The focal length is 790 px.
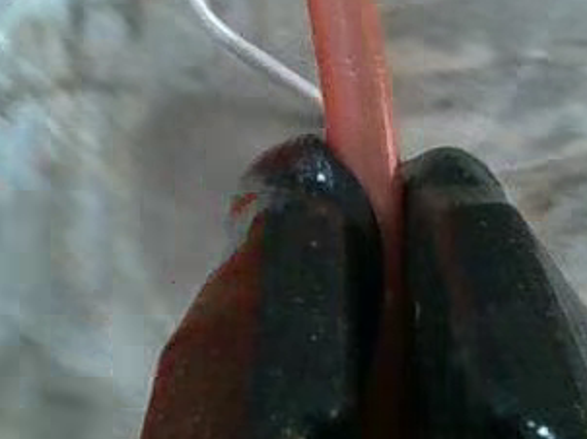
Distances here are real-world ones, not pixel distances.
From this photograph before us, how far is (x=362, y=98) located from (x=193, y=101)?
90.5 cm

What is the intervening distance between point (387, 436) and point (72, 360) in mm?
771

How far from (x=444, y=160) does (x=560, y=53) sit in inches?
44.27

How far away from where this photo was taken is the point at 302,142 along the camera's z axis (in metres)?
0.090

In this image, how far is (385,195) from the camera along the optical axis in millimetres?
85

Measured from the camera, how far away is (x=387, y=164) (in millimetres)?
86

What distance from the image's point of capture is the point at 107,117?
940 mm

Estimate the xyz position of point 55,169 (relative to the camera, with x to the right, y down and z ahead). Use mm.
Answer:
(-270, -57, 897)

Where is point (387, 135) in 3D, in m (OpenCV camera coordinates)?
(0.011, -0.009, 0.087)

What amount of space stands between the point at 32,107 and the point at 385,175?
913 millimetres

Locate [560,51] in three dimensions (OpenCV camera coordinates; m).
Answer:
(0.390, -0.245, 1.127)

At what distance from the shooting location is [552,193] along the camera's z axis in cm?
99.2

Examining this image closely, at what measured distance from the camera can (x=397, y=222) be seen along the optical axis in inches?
3.31

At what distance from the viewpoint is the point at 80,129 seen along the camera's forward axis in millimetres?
927

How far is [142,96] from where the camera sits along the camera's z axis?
96.5 centimetres

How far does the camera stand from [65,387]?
0.791m

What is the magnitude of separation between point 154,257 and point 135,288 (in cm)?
4.1

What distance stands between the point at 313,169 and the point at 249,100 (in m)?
0.915
